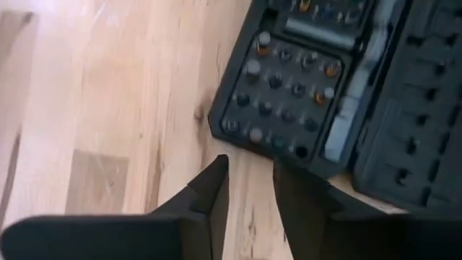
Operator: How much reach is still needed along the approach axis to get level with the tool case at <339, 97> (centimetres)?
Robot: 4.9 centimetres.
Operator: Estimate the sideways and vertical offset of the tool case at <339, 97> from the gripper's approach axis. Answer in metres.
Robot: Right: 0.058 metres, up: 0.024 metres.
